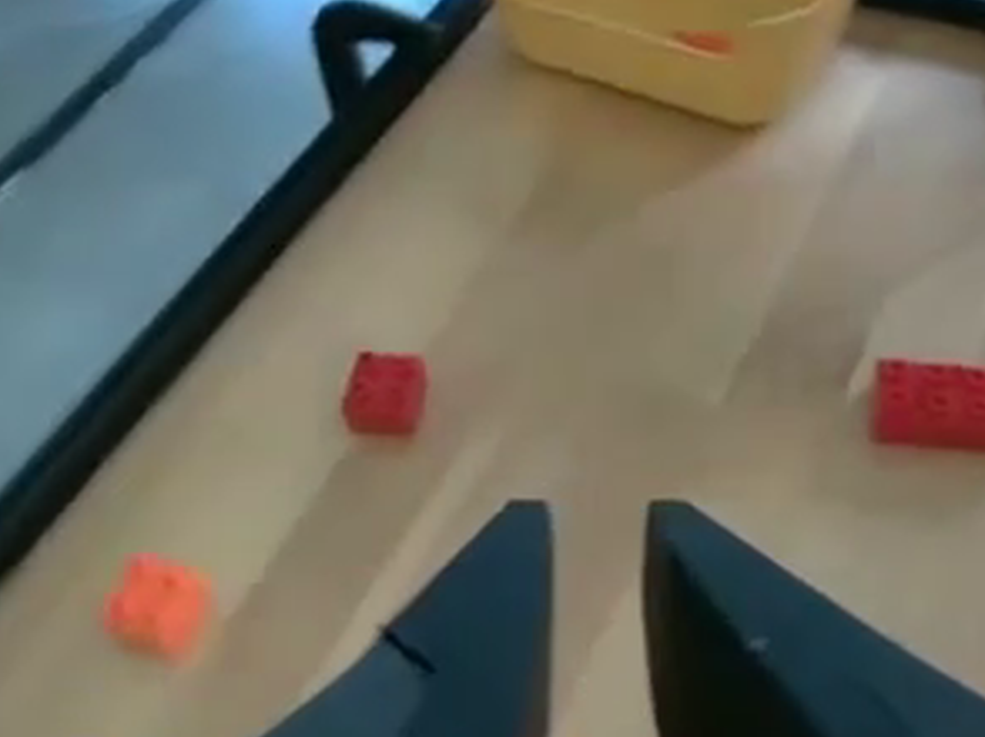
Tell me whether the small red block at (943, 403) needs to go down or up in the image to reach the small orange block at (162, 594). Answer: down
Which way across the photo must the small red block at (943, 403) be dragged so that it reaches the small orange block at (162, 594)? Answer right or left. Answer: left
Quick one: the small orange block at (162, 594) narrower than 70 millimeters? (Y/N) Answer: Y.
